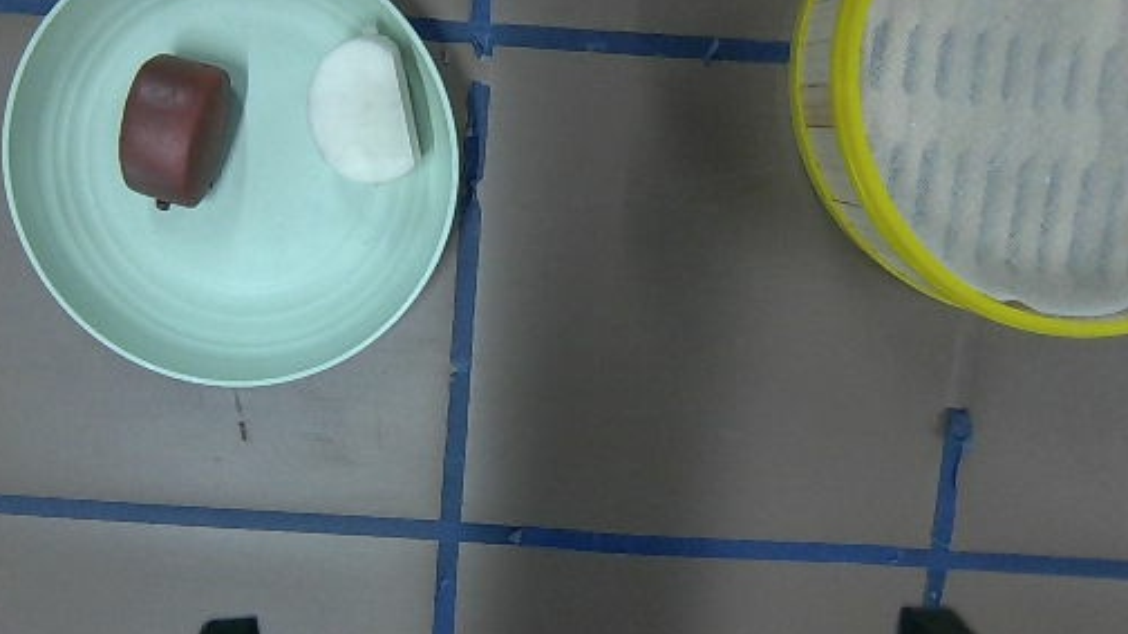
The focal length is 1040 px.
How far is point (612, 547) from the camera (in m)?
0.514
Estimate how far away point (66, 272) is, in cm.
47.2
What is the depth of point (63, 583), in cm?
51.6
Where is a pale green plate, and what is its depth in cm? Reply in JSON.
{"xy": [258, 287], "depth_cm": 48.7}
